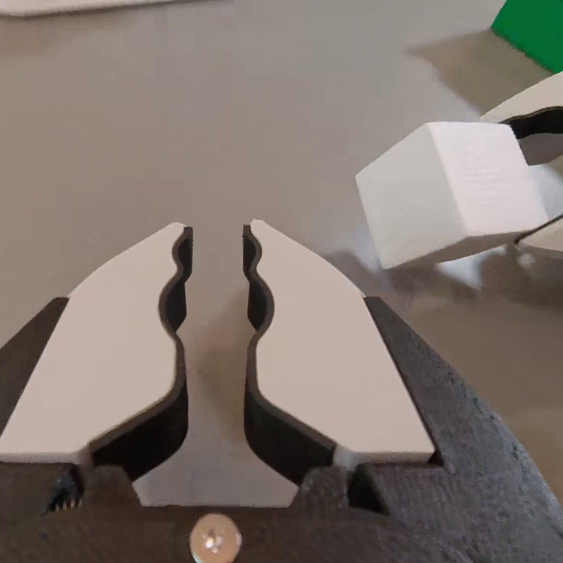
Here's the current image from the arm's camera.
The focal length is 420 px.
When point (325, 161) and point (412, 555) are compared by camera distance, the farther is point (325, 161).
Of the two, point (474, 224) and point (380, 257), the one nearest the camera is point (474, 224).
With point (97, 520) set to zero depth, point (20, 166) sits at fifteen centimetres.
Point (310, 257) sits eleven centimetres from the camera.
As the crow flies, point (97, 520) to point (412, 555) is four centimetres.
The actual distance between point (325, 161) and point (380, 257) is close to nine centimetres.
